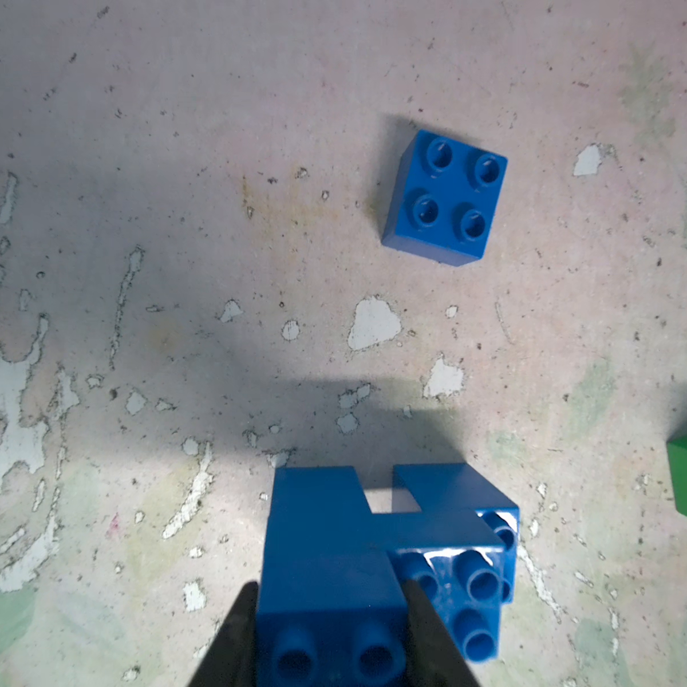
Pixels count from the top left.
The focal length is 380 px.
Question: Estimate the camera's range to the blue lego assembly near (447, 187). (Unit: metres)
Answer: 0.116 metres

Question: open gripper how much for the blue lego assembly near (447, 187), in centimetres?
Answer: 3.1 centimetres

